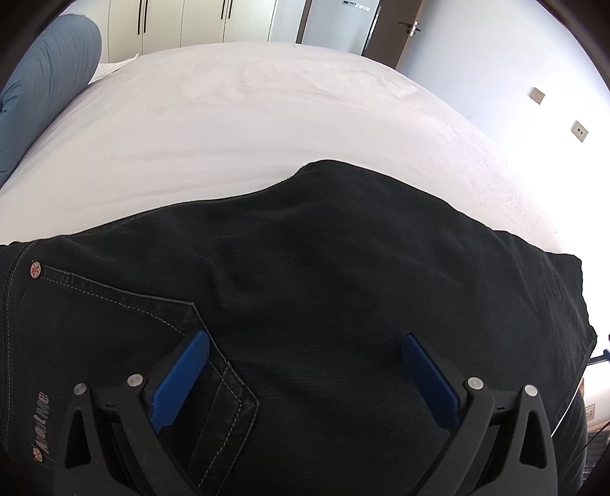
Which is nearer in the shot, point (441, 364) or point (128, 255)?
point (441, 364)

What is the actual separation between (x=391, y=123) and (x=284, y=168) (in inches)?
9.56

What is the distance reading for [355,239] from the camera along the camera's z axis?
0.14 metres

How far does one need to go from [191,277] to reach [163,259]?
23 millimetres

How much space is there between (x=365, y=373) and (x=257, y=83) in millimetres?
450

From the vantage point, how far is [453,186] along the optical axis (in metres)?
0.25

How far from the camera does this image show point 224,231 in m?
0.14

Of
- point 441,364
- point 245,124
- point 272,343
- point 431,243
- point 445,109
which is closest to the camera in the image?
point 441,364

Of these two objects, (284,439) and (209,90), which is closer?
(284,439)

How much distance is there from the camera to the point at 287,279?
0.420 ft

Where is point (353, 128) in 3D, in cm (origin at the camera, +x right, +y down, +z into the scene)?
(6.8, -18.2, 27.7)

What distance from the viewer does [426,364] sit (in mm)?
83

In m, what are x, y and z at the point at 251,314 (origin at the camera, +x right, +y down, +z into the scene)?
(-0.027, 0.027, 0.115)

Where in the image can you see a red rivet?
(35, 269)

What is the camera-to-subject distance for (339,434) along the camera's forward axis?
0.09 metres

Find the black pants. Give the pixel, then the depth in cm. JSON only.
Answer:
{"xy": [324, 275], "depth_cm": 13.1}

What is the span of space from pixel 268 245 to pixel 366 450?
0.407ft

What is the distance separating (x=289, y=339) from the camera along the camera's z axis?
11.2 cm

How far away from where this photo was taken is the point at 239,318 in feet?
0.37

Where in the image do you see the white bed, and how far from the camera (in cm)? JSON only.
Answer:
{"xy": [236, 126], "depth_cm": 23.5}
